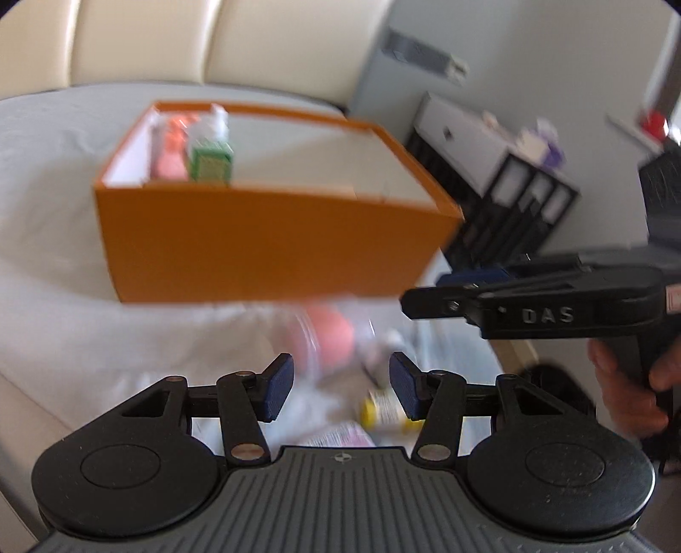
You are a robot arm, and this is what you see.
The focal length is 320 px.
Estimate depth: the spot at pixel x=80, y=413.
15.2 centimeters
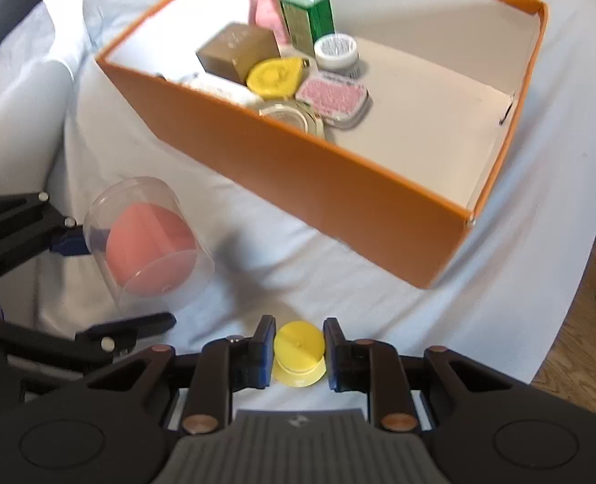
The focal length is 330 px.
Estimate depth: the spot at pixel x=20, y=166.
31.7 centimeters
